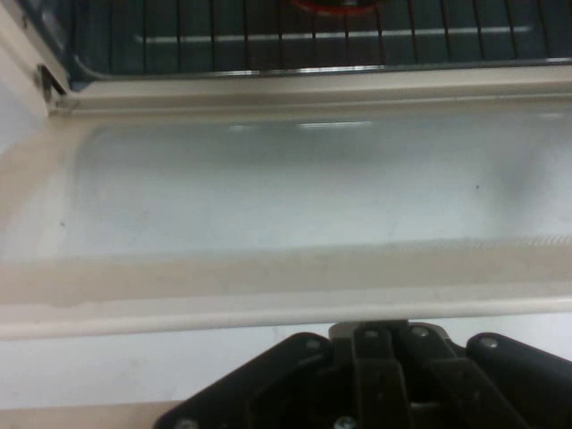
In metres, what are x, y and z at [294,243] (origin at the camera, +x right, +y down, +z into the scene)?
(0.005, 0.020, 0.356)

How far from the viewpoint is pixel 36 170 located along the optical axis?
14.53 inches

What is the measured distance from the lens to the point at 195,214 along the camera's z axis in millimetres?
363

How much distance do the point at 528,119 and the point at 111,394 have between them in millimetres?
334

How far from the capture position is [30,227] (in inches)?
14.15

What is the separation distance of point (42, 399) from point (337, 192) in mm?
228

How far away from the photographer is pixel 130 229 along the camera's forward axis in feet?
1.180

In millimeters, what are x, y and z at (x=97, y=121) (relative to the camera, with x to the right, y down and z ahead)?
(-131, -65, 379)

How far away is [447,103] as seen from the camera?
0.384 meters

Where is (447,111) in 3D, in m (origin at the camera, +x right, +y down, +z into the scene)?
(0.113, -0.072, 0.383)

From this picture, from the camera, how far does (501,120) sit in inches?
15.04

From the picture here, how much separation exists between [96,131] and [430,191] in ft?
0.765

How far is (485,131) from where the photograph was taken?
1.245 ft

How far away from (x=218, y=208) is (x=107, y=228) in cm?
7.4

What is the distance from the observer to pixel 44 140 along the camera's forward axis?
0.374 meters

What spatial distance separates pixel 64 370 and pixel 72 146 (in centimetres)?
14.9

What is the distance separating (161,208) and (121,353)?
96mm

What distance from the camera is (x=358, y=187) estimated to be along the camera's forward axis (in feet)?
1.208
